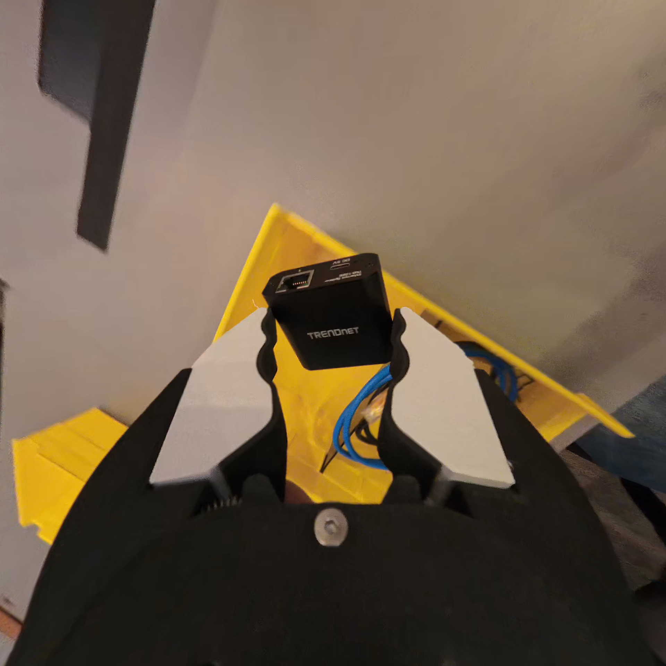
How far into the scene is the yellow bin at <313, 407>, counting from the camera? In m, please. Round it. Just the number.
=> 0.35
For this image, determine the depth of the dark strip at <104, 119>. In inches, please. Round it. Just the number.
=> 12
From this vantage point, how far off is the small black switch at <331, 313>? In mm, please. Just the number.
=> 128
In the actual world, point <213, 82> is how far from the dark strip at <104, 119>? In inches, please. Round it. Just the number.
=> 5
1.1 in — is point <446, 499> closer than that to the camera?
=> no
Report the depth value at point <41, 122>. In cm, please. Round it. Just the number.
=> 32
